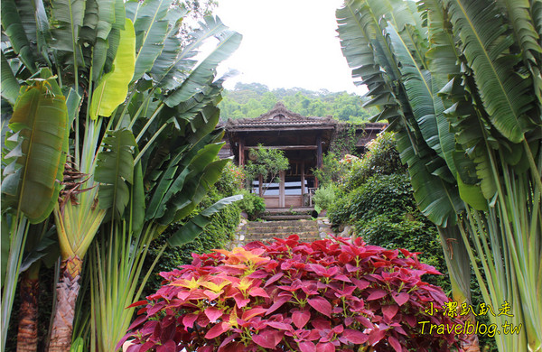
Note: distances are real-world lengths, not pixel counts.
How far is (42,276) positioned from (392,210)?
536 centimetres

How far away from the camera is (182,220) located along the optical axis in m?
5.08

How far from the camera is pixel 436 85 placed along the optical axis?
2773mm

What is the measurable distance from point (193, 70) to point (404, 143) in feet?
9.34

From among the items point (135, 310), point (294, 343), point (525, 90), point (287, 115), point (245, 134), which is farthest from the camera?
point (287, 115)

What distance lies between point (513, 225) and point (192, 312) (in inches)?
99.3

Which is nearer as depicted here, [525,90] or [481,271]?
[525,90]

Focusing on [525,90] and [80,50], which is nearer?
[525,90]

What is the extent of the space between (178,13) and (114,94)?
6.70ft

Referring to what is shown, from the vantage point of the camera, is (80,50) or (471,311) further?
(80,50)

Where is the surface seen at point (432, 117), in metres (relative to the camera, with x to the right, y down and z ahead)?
(1.59, -0.58, 2.90)

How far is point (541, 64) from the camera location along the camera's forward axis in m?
2.21

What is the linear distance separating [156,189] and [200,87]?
147cm

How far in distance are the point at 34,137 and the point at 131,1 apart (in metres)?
2.72

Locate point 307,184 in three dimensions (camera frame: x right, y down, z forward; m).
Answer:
(2.07, 0.49, 16.59)

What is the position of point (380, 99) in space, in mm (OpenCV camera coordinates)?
(1244, -865, 3324)

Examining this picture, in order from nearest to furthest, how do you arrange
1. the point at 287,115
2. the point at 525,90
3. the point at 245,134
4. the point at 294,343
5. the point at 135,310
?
1. the point at 294,343
2. the point at 525,90
3. the point at 135,310
4. the point at 245,134
5. the point at 287,115

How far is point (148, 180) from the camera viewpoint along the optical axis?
3.77 metres

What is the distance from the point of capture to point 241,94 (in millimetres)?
43344

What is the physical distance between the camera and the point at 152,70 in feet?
12.7

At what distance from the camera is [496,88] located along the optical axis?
2240 millimetres

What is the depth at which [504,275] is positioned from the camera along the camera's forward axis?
2.55m

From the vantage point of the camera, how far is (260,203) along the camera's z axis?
36.7ft
